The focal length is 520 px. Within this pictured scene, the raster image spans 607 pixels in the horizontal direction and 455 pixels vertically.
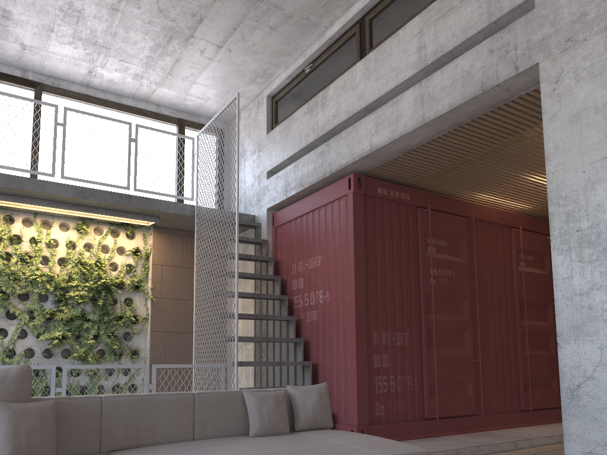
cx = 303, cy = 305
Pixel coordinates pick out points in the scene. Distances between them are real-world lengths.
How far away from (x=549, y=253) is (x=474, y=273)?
1.77m

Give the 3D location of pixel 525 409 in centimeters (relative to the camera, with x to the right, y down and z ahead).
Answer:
(311, 145, 729)

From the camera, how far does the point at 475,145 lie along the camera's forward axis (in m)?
5.49

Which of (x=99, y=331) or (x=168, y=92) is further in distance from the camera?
(x=168, y=92)

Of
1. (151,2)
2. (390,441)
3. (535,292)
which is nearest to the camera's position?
(390,441)

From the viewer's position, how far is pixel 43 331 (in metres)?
7.20

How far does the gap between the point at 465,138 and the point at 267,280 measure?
317 cm

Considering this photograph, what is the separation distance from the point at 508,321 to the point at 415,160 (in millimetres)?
2925

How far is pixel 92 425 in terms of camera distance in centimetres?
327

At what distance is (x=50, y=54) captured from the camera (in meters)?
6.92

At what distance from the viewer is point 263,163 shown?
7731mm

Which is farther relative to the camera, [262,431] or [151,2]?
[151,2]

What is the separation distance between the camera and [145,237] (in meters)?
7.91

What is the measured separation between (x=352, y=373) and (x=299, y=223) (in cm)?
230

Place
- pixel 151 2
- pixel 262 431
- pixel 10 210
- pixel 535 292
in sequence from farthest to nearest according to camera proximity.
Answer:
1. pixel 535 292
2. pixel 10 210
3. pixel 151 2
4. pixel 262 431

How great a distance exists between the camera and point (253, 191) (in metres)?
7.96

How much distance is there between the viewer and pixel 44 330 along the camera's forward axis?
703 cm

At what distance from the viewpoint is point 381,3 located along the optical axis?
5700 millimetres

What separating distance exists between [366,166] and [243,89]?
9.71ft

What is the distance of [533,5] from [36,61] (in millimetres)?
6270

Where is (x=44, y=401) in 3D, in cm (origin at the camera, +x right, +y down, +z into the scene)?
(-156, 58, 314)

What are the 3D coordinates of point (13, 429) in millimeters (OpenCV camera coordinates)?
(-1550, 664, 2783)
